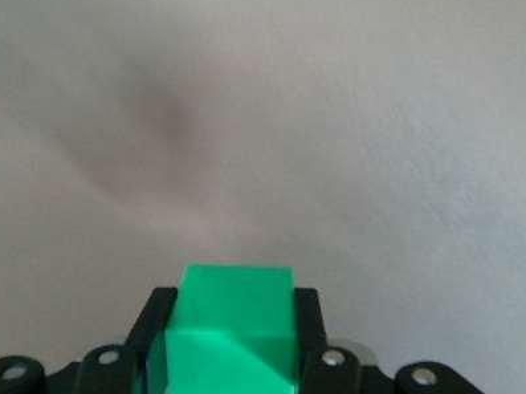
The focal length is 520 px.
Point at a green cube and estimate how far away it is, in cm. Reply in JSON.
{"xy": [231, 348], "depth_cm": 12.6}
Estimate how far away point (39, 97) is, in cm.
20.1
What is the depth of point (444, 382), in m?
0.106
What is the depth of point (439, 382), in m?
0.106
